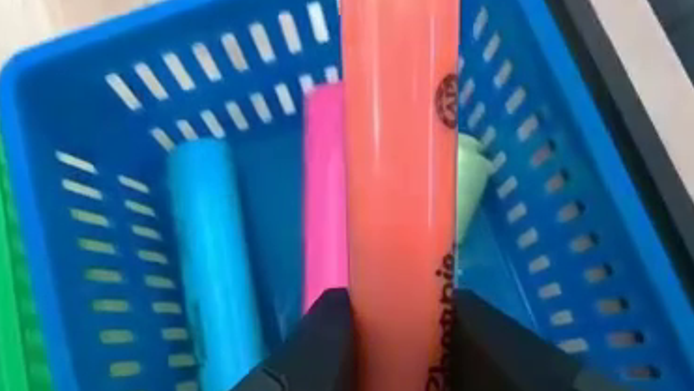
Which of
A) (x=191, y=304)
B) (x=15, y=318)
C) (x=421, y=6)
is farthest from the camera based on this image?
(x=191, y=304)

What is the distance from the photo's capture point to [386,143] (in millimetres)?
85

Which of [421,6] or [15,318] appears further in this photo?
[15,318]

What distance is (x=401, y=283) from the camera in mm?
88

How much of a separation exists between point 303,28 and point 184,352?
8.6cm

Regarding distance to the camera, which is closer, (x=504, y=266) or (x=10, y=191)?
(x=10, y=191)

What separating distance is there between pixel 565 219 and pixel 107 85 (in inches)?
4.18

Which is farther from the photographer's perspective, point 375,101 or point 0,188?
point 0,188

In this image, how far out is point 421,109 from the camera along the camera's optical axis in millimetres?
84

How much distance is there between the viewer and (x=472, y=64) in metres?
0.15

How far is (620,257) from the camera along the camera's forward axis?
0.376 ft

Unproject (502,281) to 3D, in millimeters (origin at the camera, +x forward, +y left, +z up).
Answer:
(161, -41, -23)

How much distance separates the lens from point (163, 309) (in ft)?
0.49

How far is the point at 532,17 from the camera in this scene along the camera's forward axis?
4.76 inches

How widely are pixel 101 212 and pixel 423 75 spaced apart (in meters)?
0.09

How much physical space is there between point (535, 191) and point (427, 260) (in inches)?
2.41

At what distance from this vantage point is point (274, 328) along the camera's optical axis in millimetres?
160

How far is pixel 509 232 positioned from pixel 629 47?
68 mm

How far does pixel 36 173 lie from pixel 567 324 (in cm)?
12.1

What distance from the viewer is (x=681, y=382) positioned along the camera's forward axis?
0.11m

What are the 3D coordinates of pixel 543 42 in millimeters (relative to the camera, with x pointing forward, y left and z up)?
(120, -39, 30)

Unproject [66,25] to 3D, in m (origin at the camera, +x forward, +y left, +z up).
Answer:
(0.192, 0.090, 0.054)

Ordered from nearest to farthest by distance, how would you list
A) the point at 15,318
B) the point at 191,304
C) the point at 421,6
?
the point at 421,6 < the point at 15,318 < the point at 191,304
